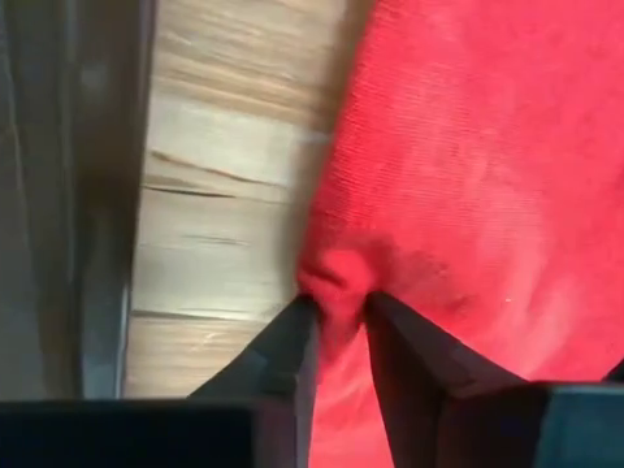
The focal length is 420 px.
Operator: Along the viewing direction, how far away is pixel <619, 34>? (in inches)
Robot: 3.2
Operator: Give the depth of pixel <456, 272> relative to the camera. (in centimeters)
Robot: 10.2
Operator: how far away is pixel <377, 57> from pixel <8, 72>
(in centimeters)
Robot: 6.0
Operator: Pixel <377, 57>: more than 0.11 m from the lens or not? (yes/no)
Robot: no
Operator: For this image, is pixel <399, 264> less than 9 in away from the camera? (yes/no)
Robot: yes
